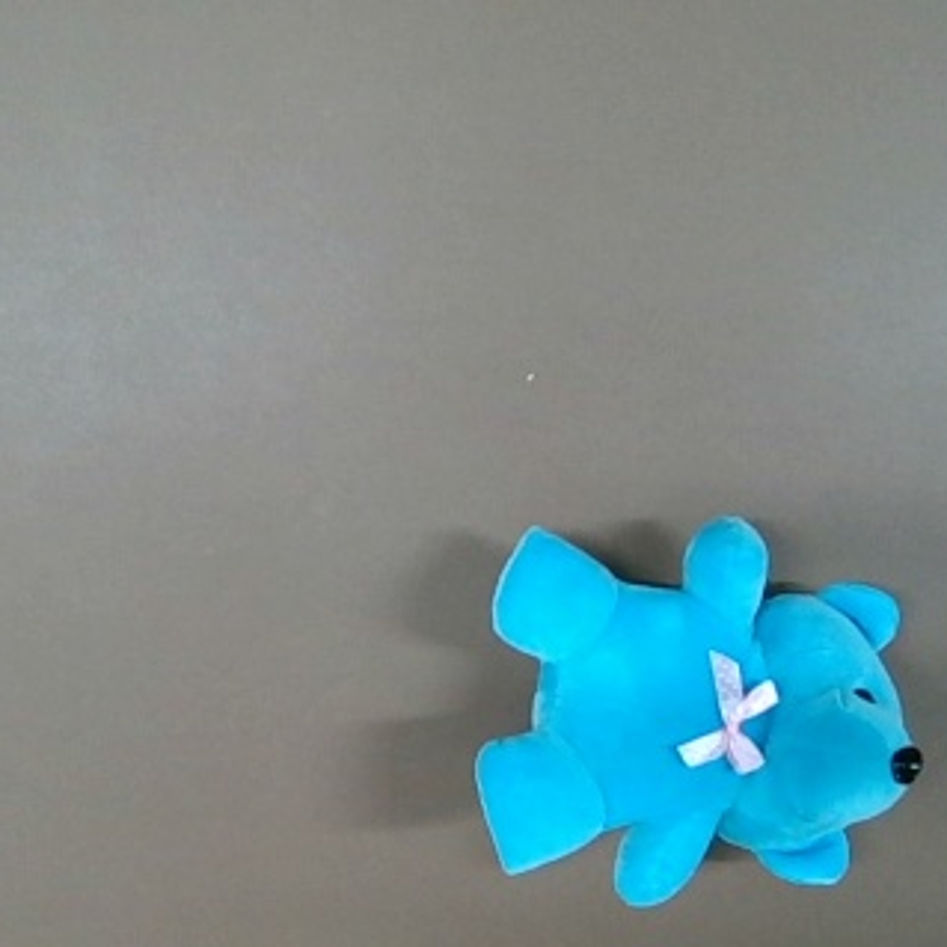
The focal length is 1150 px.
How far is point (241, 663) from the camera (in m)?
0.55
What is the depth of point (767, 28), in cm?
49.2
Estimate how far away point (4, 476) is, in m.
0.54
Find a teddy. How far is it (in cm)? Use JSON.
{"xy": [731, 710], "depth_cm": 50.8}
